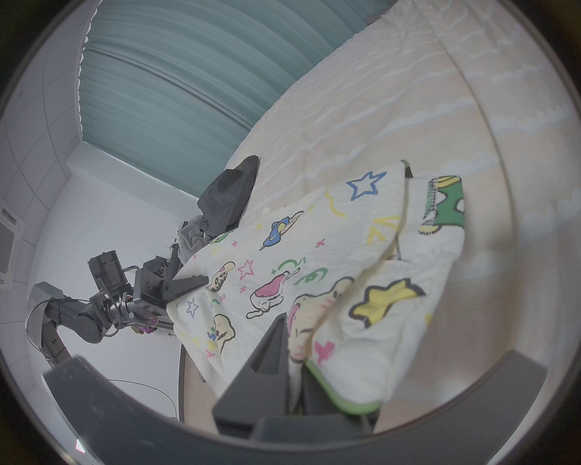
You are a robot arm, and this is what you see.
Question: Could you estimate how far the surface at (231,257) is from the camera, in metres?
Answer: I'd say 0.211 metres.

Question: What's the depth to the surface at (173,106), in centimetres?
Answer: It's 106.6 centimetres away.

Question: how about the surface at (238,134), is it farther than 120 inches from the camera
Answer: No.

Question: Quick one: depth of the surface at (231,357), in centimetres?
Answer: The camera is 11.6 centimetres from the surface at (231,357).

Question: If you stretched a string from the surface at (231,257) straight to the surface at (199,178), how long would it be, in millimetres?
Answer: They're about 2339 millimetres apart.

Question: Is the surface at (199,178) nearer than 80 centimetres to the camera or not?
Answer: No.

